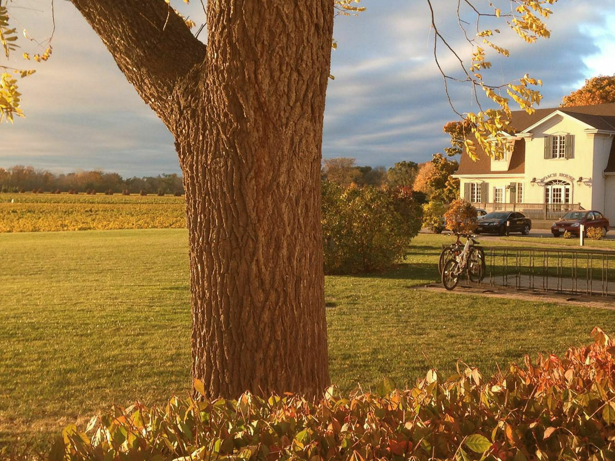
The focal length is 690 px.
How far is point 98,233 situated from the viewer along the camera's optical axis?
42253 mm

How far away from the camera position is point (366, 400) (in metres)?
2.99

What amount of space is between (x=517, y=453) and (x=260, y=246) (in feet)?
6.67

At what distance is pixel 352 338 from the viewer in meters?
10.1

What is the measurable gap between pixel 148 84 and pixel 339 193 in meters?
15.2

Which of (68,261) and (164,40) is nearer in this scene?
(164,40)

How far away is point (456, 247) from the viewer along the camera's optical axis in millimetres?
15898

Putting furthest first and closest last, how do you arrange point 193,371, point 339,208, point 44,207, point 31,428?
point 44,207, point 339,208, point 31,428, point 193,371

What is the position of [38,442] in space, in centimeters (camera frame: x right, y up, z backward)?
(-222, -175, -586)

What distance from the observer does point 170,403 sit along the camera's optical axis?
3020 mm

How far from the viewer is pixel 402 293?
14729 millimetres

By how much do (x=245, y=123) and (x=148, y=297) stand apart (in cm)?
1173

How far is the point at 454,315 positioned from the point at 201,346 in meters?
8.27

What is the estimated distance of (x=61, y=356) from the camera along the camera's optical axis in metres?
9.57

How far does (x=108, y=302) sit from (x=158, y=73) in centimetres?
1083

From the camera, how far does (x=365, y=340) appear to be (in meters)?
9.93

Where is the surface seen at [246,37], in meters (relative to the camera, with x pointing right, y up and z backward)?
(-0.34, 1.09, -3.88)

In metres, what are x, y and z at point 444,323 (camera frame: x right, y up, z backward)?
(2.21, -1.51, -11.12)

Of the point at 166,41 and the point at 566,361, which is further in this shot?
the point at 166,41

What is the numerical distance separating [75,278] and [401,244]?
29.6ft

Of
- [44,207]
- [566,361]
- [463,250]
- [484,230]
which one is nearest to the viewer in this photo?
[566,361]

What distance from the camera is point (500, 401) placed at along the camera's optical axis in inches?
116

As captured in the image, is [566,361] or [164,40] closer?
[566,361]
